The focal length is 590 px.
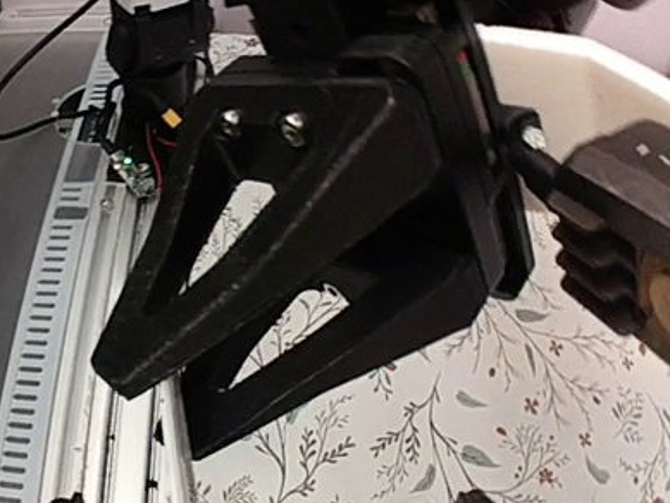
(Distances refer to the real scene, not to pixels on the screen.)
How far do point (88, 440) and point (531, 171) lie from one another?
0.347m

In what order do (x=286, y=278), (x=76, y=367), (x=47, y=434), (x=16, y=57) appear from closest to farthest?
(x=286, y=278)
(x=47, y=434)
(x=76, y=367)
(x=16, y=57)

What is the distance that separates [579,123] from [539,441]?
0.365m

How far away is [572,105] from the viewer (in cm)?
11.6

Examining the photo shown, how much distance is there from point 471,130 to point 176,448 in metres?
0.092

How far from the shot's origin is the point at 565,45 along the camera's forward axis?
4.38 inches

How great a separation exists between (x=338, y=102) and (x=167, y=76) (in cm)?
43.4

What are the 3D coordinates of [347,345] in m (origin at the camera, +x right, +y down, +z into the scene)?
(0.003, 0.020, 0.127)

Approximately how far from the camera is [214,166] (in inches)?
5.21

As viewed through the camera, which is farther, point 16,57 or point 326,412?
point 16,57

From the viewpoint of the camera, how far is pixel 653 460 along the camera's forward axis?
1.386 feet

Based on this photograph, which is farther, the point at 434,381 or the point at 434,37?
the point at 434,381

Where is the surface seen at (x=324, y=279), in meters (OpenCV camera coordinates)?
(-0.003, 0.008, 0.163)

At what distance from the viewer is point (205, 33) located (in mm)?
468

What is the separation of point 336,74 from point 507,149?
0.043 metres

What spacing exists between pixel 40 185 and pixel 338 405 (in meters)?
0.325

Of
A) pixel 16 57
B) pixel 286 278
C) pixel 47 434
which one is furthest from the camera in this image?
pixel 16 57

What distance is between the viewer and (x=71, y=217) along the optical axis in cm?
46.6

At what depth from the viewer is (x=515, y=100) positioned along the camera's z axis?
0.409 feet

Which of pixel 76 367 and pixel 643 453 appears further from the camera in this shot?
pixel 643 453

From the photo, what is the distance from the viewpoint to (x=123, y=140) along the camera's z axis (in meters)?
0.509

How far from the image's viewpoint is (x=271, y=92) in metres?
0.121

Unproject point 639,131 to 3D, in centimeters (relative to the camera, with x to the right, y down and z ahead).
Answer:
(5.4, -2.0, 9.2)
